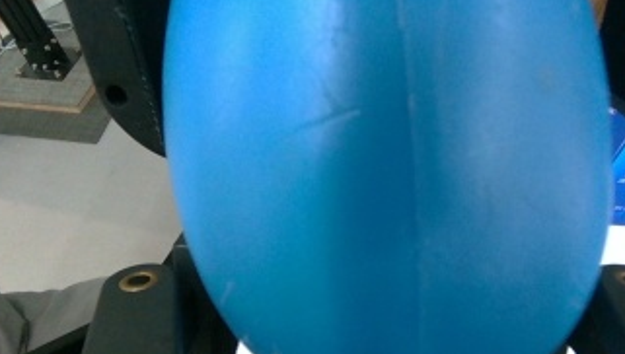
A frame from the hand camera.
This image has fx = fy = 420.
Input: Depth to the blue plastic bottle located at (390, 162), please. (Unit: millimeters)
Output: 50
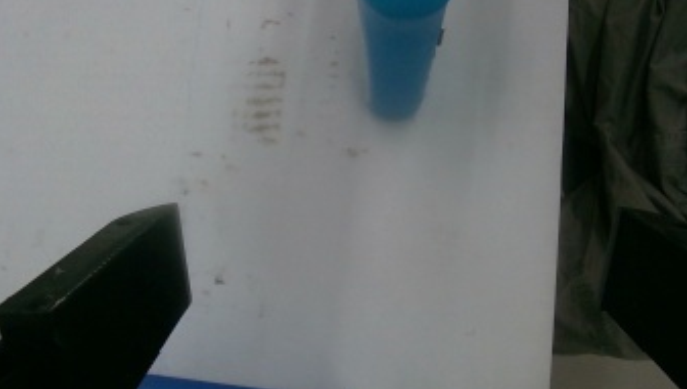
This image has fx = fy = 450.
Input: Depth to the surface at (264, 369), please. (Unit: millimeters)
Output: 336
